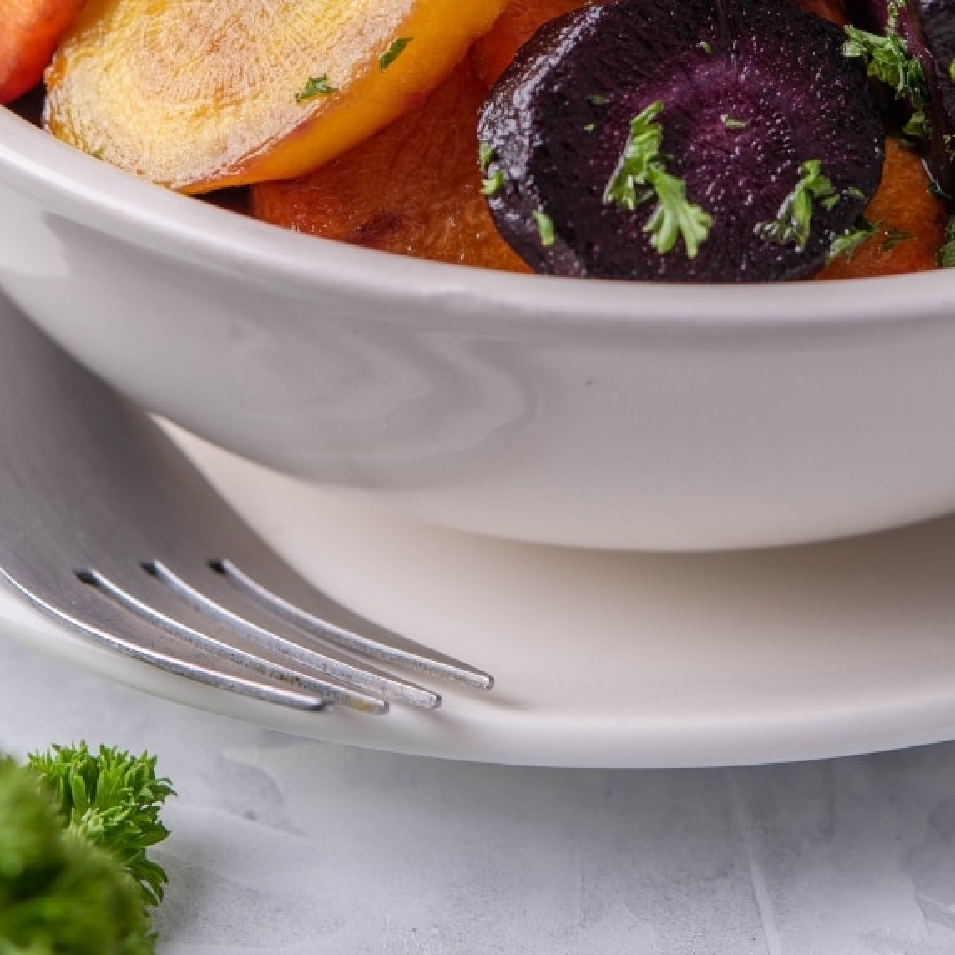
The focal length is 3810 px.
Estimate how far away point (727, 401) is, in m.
0.342
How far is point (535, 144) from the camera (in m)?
0.342
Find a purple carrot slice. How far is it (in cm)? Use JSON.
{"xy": [682, 139], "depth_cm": 34.8}
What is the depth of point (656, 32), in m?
0.351
